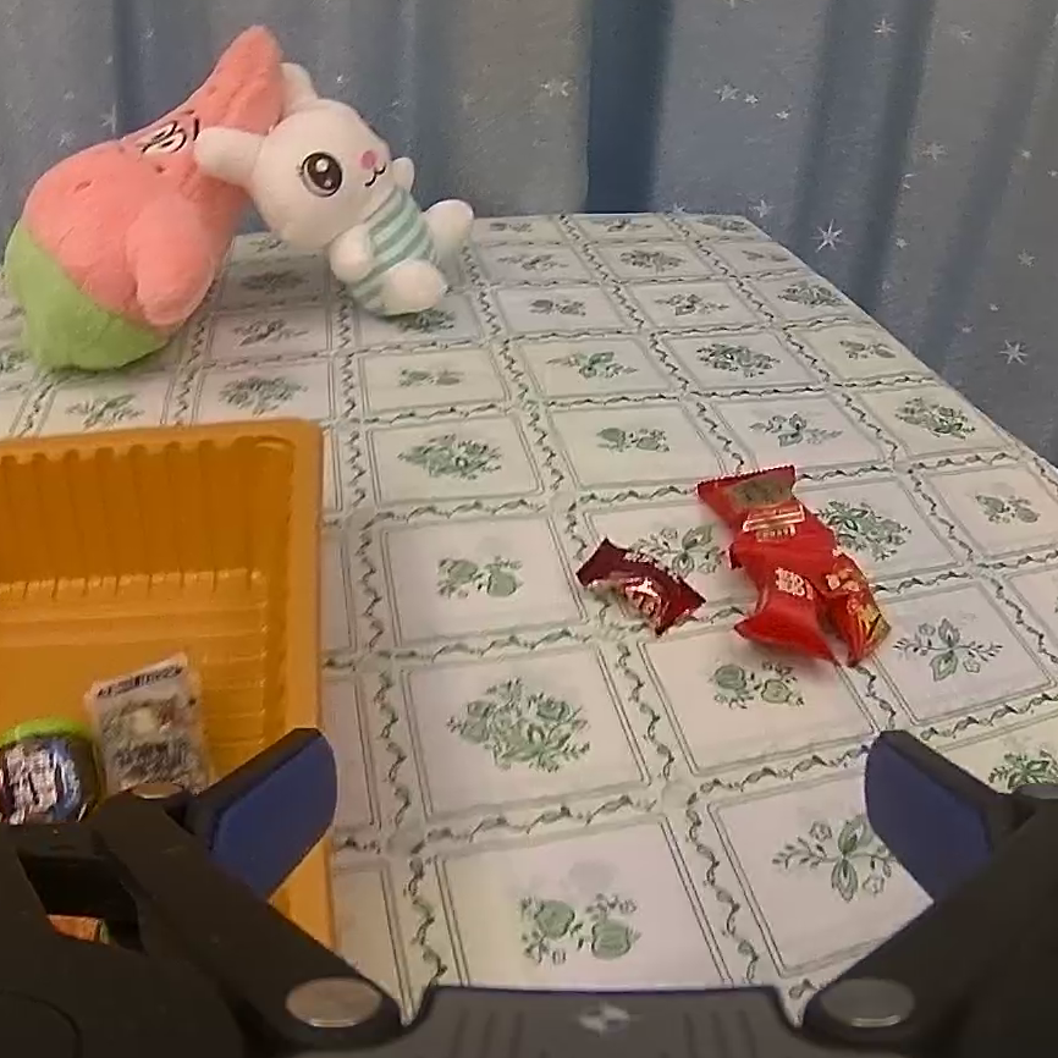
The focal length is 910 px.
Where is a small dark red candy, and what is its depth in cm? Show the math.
Pixel: (663, 599)
Edges: (593, 554), (683, 617)
Apparent size = sqrt((683 - 593)^2 + (617 - 554)^2) = 110 px
True size: about 4.8 cm
Depth = focal length * true size / apparent size = 910 * 4.8 / 110 = 39.7 cm
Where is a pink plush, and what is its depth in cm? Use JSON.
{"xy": [127, 213], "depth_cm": 45.3}
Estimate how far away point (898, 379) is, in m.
0.580
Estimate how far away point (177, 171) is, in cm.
48.8
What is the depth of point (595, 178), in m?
0.834
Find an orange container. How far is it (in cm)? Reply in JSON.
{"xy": [5, 577], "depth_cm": 35.7}
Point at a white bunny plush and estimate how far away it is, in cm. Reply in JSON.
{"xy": [324, 185], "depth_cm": 51.0}
